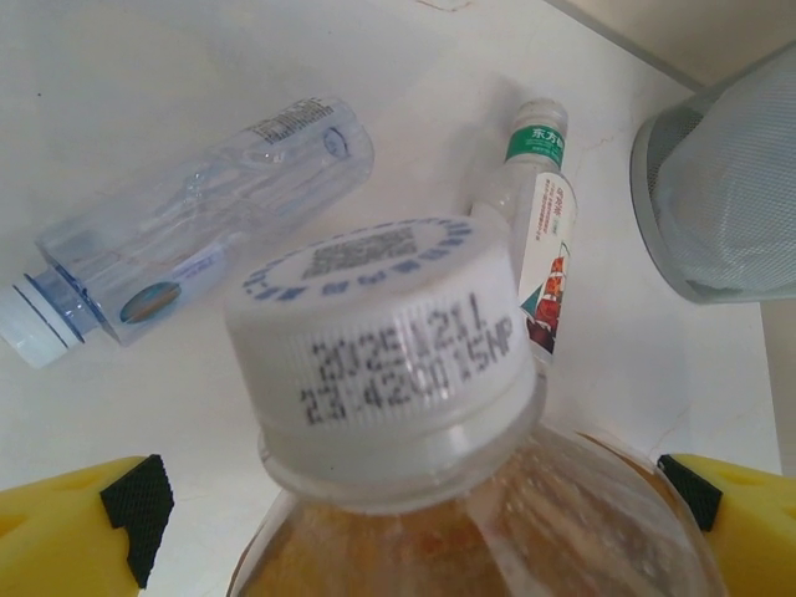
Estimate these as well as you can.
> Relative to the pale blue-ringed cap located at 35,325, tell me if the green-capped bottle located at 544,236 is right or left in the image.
right
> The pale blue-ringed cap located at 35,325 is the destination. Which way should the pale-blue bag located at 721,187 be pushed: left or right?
left
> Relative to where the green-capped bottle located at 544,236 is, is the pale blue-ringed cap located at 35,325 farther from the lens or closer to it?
closer
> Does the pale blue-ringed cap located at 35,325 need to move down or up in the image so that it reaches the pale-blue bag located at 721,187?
up
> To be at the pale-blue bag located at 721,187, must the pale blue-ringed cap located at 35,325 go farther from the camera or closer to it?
farther
